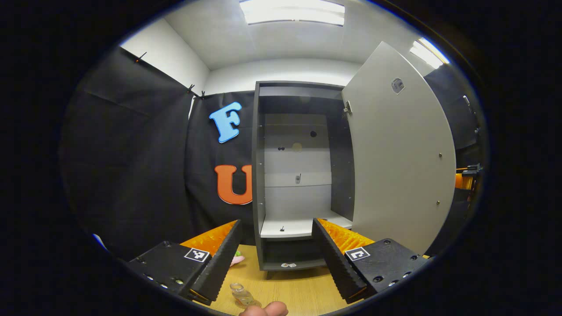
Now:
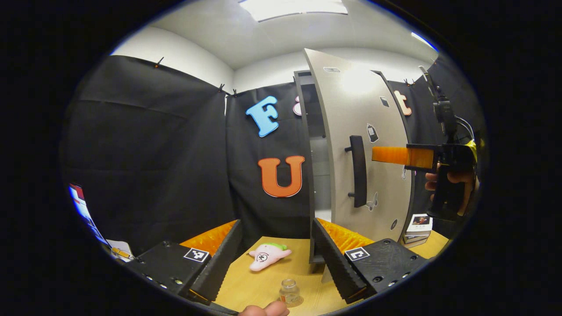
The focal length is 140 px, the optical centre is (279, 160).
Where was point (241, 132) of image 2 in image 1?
[202, 136]
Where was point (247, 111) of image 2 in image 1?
[211, 115]
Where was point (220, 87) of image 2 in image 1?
[189, 88]
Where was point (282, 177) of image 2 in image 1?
[237, 185]
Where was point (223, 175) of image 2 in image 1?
[180, 178]
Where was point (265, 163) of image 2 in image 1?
[222, 169]
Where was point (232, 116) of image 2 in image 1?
[196, 118]
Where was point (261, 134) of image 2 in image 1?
[220, 140]
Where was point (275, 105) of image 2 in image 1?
[238, 112]
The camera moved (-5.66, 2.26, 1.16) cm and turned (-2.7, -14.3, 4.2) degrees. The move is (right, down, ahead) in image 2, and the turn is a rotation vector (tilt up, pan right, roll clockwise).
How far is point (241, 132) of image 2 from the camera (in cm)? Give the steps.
Same point in image 1: (202, 136)
Lens distortion: too large to triangulate
Depth ≈ 97.3 cm
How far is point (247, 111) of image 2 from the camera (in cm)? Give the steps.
Same point in image 1: (211, 115)
Lens distortion: too large to triangulate
Depth ≈ 100.3 cm
